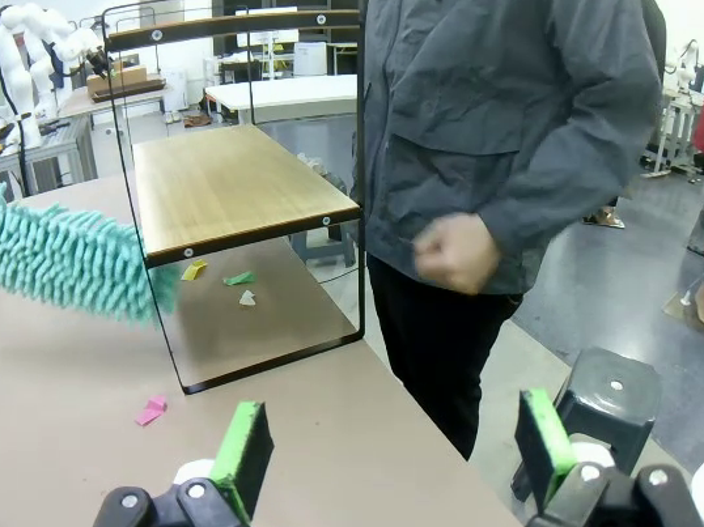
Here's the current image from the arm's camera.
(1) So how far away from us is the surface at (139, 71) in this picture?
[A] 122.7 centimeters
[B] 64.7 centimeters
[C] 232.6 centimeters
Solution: C
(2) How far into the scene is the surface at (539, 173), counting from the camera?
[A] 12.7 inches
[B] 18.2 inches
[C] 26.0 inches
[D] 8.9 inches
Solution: B
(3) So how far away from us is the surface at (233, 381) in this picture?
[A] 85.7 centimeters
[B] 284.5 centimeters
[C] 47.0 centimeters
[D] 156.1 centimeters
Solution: C
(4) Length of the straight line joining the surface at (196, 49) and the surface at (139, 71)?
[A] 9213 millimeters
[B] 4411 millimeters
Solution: B
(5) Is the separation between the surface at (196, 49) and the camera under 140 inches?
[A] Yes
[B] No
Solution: B
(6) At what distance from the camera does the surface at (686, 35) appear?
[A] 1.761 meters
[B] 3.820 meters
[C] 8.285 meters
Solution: B
